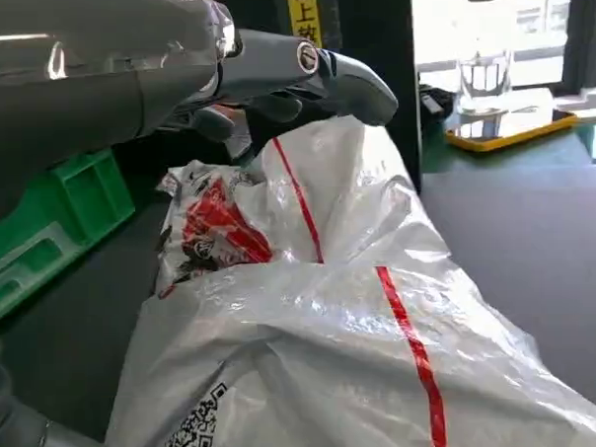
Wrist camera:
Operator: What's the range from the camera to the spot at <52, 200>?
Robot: The spot at <52, 200> is at a depth of 37.6 centimetres.
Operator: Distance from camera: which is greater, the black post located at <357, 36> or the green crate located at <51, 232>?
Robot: When the black post located at <357, 36> and the green crate located at <51, 232> are compared by camera distance, the farther is the green crate.
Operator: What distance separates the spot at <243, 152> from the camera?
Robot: In this image, the depth of the spot at <243, 152> is roughly 55.4 centimetres.
